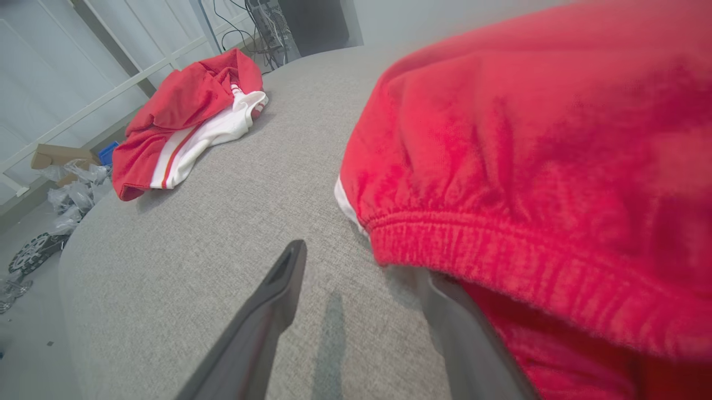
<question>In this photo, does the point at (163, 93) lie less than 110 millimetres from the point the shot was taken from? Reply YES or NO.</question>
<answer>NO</answer>
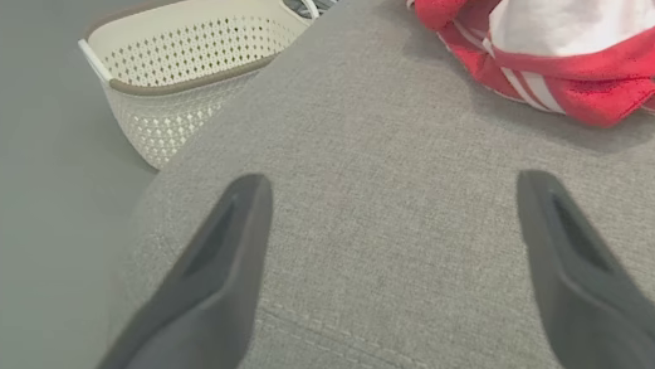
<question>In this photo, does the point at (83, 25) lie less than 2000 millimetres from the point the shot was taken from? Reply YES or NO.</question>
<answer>YES</answer>
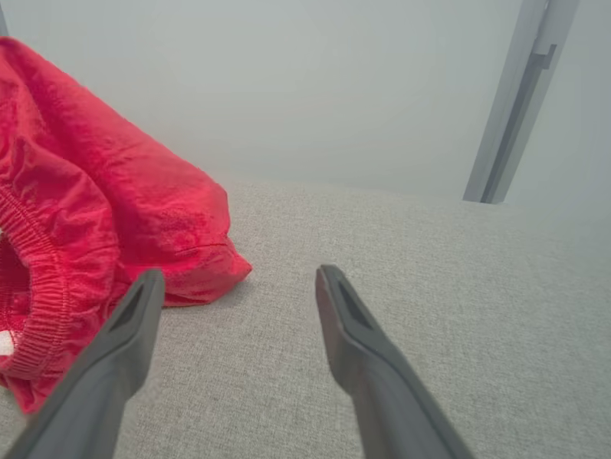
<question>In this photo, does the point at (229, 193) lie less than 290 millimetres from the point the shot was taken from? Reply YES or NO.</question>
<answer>NO</answer>
